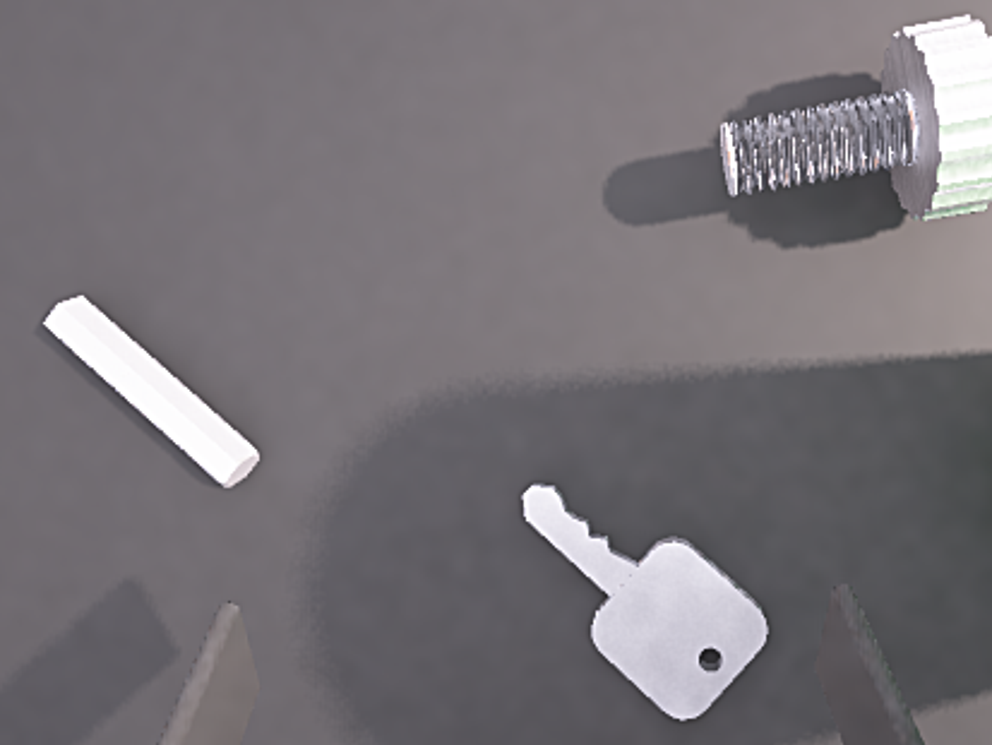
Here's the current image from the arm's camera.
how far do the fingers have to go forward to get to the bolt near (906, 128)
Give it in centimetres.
Roughly 3.2 centimetres.

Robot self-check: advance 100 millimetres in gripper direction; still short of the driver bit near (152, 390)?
No.

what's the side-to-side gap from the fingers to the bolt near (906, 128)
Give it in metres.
Right: 0.055 metres.

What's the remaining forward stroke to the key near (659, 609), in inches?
Roughly 0.5 inches.

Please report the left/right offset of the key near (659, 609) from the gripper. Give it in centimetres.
Right: 2.0 centimetres.

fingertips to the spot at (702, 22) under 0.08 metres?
No.

